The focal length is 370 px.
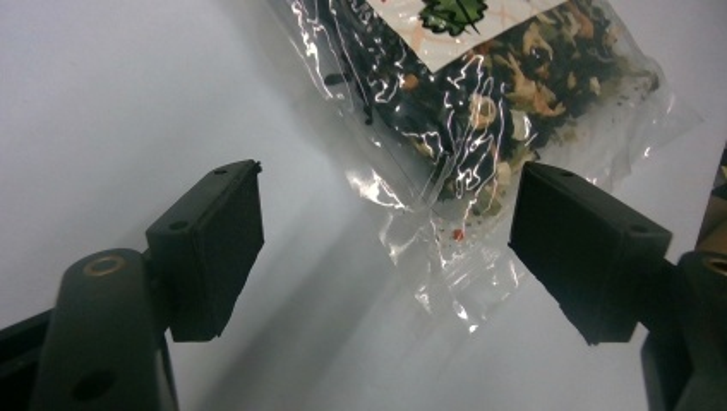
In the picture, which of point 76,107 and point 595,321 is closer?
point 595,321

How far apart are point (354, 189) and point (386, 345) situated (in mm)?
57

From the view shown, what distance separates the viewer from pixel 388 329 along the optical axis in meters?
0.13

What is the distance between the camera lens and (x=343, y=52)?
0.436ft

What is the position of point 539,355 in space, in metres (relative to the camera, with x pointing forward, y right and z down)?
(0.147, 0.070, 0.059)

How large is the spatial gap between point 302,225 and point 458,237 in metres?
0.06

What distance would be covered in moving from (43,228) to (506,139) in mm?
153

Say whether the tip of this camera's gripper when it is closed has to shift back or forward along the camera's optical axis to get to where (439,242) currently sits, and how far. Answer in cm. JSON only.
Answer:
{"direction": "forward", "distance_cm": 2.1}

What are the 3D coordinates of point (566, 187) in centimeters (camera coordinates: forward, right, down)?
(8.8, 4.8, -0.4)

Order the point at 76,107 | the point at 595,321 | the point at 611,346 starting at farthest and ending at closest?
the point at 611,346 → the point at 76,107 → the point at 595,321

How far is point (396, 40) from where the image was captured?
0.441 feet

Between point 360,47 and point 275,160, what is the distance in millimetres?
51

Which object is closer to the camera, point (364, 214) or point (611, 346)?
point (364, 214)

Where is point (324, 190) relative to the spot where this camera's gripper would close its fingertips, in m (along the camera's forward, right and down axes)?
(0.029, -0.019, -0.001)

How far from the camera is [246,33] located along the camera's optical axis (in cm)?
14.3

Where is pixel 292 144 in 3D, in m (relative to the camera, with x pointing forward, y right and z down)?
(0.137, -0.026, -0.023)

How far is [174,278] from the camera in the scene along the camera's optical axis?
71 millimetres

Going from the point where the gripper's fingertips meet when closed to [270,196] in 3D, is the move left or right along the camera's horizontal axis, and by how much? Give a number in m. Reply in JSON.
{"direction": "left", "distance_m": 0.037}

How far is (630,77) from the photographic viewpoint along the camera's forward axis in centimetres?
18.5

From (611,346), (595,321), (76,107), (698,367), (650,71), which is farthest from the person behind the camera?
(650,71)

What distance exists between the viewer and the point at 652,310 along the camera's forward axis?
2.83 inches

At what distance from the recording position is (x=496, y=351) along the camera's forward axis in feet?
0.46

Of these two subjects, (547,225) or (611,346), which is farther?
(611,346)

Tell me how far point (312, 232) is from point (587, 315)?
8.5 cm

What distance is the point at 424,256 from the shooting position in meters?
0.14

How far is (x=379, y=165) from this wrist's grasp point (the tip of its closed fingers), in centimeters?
3.2

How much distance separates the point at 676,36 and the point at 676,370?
0.27m
